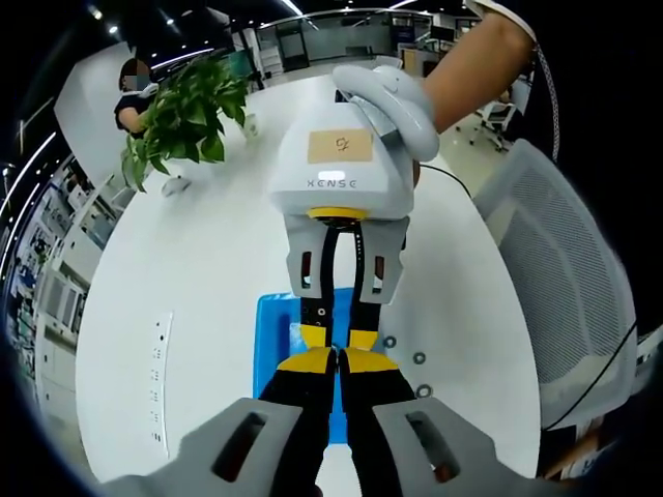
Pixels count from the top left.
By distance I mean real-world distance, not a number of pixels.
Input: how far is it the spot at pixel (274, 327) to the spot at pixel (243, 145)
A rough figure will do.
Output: ~24 inches
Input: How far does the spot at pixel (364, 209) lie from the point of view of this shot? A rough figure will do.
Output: ~4 inches
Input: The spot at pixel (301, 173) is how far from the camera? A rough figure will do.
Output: ~3 inches
